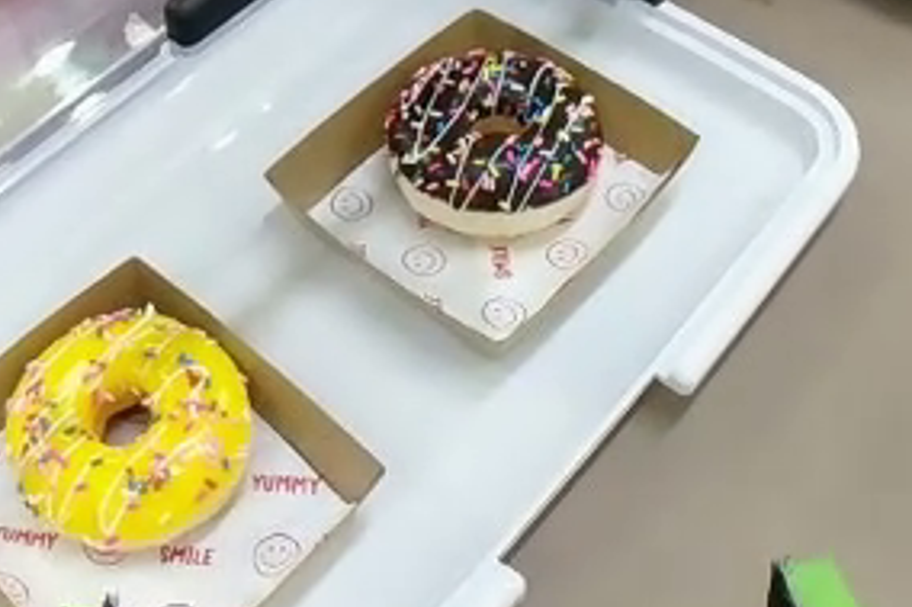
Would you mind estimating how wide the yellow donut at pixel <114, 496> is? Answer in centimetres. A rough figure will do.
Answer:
9 cm
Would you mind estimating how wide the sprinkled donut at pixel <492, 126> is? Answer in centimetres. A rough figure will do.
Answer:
9 cm
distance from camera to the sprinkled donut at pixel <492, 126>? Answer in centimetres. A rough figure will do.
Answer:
50 cm
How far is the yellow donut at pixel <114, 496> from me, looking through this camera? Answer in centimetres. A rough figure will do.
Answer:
40 cm
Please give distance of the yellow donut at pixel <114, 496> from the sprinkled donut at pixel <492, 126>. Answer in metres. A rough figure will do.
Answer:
0.23 m
